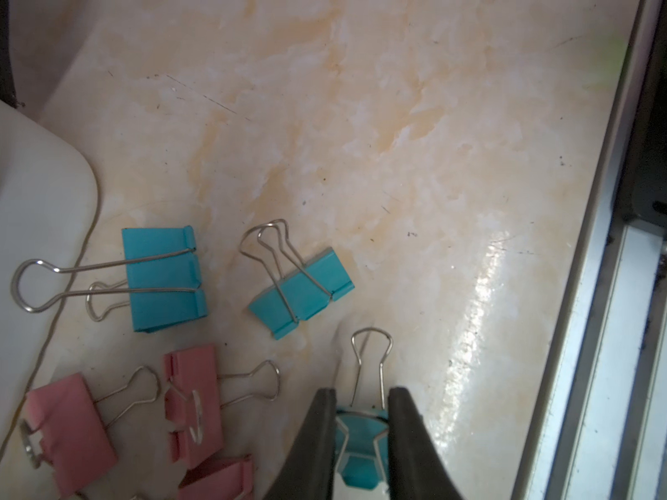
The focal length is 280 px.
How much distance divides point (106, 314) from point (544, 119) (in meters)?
0.286

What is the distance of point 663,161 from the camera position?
0.140 meters

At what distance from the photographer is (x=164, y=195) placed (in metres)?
0.185

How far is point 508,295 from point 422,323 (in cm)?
5.1

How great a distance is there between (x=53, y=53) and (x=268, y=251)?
8.02 inches

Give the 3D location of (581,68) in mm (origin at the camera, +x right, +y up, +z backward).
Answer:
(161, 110, -166)

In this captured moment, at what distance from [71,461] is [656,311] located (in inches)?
12.17

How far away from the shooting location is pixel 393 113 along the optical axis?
0.176 m

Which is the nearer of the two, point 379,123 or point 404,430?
point 404,430

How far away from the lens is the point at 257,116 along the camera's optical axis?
0.186m

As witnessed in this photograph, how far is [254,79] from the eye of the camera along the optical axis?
191 millimetres

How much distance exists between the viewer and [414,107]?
0.574ft

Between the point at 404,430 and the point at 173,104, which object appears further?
the point at 173,104

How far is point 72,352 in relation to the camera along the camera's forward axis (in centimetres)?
17.5

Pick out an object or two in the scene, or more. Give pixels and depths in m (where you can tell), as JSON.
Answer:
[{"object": "teal binder clip", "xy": [359, 454]}, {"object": "table", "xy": [387, 129], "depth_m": 0.174}]

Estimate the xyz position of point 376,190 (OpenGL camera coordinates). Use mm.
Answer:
(27, 34, -169)

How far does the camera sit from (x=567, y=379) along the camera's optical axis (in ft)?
0.458

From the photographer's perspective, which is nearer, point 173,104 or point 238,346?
point 238,346
